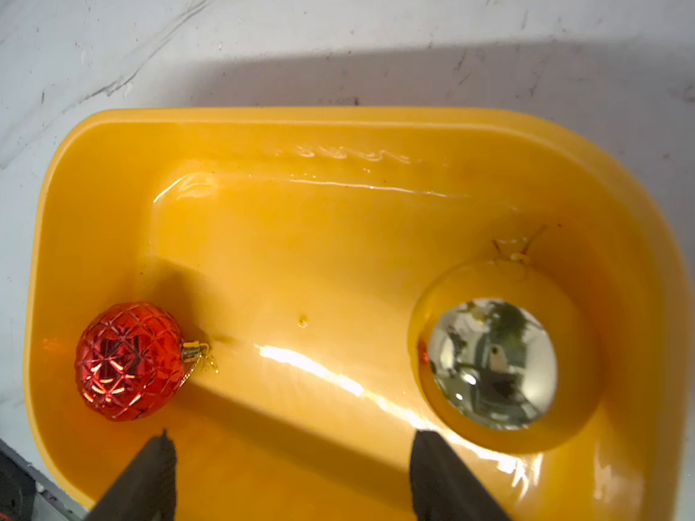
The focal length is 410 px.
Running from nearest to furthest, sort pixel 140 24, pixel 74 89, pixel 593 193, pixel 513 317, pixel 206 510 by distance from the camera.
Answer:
pixel 593 193 < pixel 513 317 < pixel 206 510 < pixel 140 24 < pixel 74 89

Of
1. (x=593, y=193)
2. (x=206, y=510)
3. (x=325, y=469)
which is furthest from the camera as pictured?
(x=325, y=469)

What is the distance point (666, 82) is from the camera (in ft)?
0.514

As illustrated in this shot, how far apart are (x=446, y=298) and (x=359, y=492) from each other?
10.4cm

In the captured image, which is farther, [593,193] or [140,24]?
[140,24]

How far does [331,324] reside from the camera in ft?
0.655

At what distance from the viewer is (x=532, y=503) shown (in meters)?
0.172

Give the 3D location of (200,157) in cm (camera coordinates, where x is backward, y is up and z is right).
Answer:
(-20.6, 5.2, -7.9)

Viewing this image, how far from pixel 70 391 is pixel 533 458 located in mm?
214

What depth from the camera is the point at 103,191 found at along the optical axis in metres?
0.199

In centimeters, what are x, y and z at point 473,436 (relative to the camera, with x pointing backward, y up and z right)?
(-14.2, -5.1, 3.8)

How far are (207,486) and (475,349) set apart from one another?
13.7 cm

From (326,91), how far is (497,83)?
0.076m

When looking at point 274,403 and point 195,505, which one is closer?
point 195,505

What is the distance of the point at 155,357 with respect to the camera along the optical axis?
0.642 feet

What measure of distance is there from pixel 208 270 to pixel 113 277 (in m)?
0.056

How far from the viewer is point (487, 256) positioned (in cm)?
17.5

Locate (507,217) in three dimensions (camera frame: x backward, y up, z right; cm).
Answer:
(-17.1, 1.7, 6.1)

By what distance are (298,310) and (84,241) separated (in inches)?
4.72

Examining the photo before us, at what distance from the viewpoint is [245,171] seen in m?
0.208

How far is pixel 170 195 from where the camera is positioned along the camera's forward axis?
0.748ft

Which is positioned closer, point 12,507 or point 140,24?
point 140,24

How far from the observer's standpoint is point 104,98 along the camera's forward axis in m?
0.252
